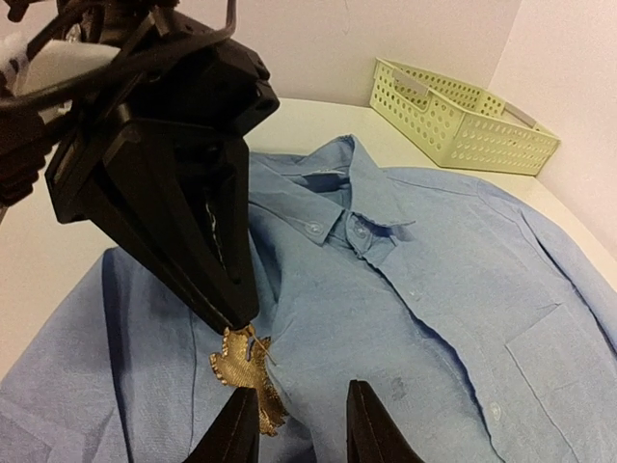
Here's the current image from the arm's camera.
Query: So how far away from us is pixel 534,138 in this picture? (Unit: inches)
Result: 15.8 in.
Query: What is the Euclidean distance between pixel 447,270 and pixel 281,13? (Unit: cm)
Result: 37.3 cm.
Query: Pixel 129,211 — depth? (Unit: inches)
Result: 4.3 in.
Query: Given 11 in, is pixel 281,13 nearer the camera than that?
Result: No.
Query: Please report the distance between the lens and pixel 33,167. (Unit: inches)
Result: 2.9 in.
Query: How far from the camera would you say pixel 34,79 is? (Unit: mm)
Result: 68 mm.
